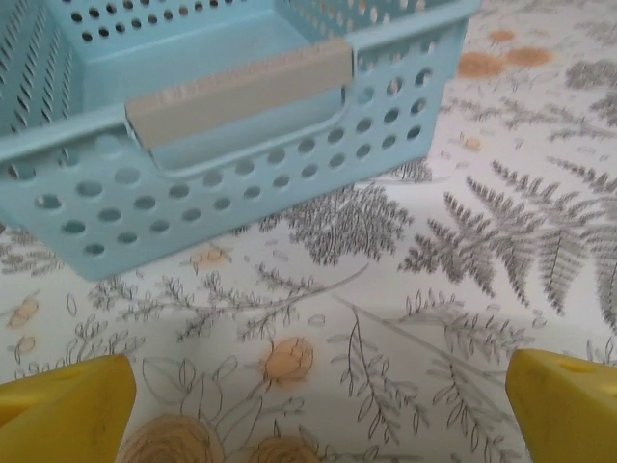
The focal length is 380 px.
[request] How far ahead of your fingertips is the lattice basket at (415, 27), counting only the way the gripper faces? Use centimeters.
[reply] 8.8 centimeters.
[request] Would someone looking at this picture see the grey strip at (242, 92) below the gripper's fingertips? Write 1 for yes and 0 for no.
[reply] 0.
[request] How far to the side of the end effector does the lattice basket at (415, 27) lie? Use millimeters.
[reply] Right: 36 millimeters.
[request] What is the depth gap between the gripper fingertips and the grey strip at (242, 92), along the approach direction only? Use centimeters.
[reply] 6.5 centimeters.
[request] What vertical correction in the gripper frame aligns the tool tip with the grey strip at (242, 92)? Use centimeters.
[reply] Up: 5.9 centimeters.
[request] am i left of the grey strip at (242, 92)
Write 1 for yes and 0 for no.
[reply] 0
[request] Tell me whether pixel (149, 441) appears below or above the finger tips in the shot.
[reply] Below.
